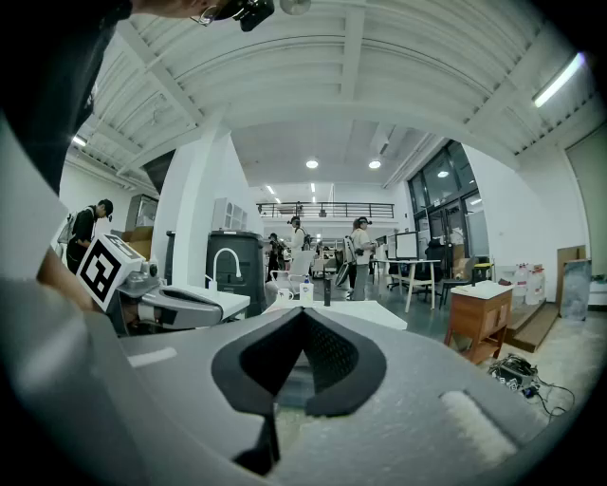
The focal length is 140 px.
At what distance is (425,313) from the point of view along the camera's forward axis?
1.506 meters

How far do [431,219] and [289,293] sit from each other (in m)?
6.026

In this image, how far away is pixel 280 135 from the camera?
4.549m

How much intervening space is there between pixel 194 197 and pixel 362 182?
22.339 feet

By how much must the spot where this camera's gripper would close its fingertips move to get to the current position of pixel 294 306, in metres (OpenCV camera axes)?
(-0.046, 0.363, 0.746)

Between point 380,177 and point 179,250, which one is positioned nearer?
point 179,250

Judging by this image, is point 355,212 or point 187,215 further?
point 355,212

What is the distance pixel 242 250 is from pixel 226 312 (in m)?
0.788

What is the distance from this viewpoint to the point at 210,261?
1.301 metres

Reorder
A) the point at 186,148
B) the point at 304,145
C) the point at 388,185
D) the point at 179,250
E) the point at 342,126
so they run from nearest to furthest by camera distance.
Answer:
the point at 179,250 → the point at 186,148 → the point at 342,126 → the point at 304,145 → the point at 388,185

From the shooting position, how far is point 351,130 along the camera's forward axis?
4.194 m

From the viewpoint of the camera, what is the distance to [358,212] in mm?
6209

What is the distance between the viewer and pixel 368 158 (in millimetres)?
5428

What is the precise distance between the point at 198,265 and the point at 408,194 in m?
7.353

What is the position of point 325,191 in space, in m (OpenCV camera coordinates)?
(1.087, -2.320, 6.610)

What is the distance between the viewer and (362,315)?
68.1cm

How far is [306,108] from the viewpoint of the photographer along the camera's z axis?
1210 millimetres

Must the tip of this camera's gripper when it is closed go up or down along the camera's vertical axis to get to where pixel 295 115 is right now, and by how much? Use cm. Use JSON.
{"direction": "up", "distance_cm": 143.5}

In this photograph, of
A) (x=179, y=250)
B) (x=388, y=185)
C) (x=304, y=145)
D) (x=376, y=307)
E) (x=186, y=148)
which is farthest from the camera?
(x=388, y=185)

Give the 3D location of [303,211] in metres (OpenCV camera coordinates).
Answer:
(0.002, -1.325, 6.545)

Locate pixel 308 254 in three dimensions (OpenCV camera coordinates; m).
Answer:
(0.075, 0.197, 1.869)

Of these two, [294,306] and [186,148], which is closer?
[294,306]

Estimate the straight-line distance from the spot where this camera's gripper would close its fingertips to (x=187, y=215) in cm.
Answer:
143.7

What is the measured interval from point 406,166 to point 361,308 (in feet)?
21.478

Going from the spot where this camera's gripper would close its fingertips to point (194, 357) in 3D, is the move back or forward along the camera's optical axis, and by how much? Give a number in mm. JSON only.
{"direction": "back", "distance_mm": 65}

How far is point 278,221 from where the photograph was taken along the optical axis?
586.2cm

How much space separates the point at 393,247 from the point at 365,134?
4.415 metres
